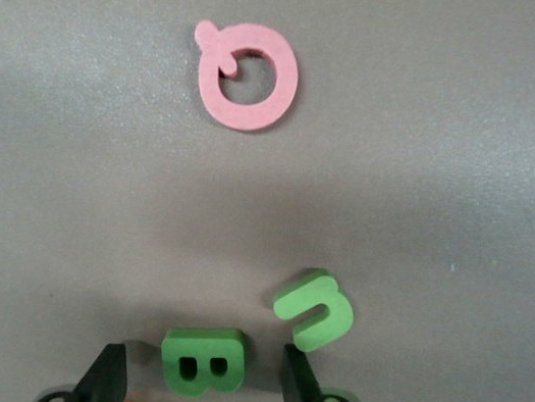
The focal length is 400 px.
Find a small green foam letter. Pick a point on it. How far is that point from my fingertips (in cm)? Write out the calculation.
Where the fingertips would meet: pixel (202, 377), depth: about 16.4 cm
Small green foam letter: pixel (318, 289), depth: about 13.7 cm
Ahead = object depth - fingertip depth = 13.7 - 16.4 = -2.7 cm
Right of the fingertips: about 4.2 cm
Down from the fingertips: about -4.1 cm
Total distance = sqrt(ahead^2 + right^2 + down^2) = sqrt((-2.7)^2 + 4.2^2 + (-4.1)^2) = 6.5 cm
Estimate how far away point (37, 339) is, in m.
0.16
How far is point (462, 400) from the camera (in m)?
0.15
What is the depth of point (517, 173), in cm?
13.0
